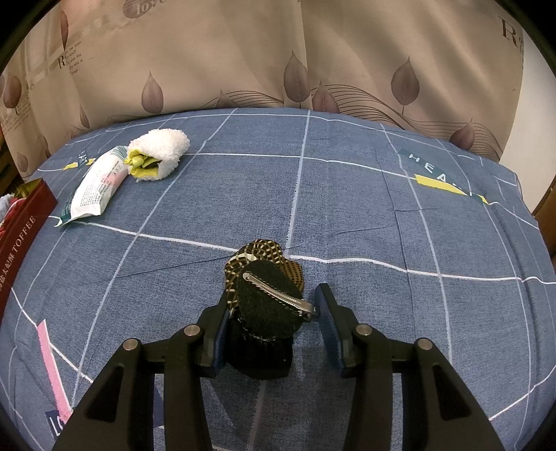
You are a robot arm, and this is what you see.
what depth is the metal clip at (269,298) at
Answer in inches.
3.8 in
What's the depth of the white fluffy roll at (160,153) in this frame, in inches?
6.8 in
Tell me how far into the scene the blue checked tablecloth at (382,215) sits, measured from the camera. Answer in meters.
0.164 m
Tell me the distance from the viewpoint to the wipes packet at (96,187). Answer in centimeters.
15.7 cm
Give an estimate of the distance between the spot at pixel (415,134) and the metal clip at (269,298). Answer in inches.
14.7 in
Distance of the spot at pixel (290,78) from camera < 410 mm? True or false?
True
